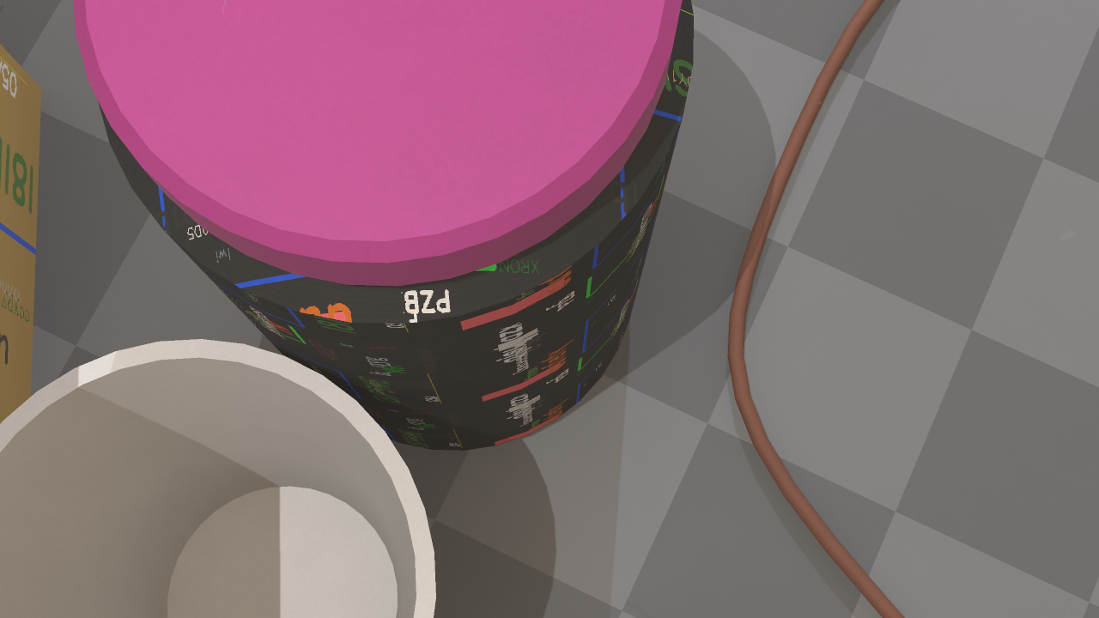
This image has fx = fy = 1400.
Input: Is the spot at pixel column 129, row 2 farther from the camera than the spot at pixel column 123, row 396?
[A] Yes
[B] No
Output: [B] No
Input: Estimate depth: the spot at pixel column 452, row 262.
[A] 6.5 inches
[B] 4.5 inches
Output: [A] 6.5 inches
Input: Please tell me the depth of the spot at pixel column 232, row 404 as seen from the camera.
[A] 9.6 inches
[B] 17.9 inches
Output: [A] 9.6 inches
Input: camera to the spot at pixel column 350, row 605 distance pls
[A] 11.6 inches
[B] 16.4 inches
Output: [A] 11.6 inches
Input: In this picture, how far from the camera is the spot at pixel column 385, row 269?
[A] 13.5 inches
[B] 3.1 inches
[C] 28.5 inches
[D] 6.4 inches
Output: [D] 6.4 inches
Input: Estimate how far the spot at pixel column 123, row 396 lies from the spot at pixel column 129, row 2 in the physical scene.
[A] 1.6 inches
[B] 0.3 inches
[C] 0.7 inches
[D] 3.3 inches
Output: [D] 3.3 inches
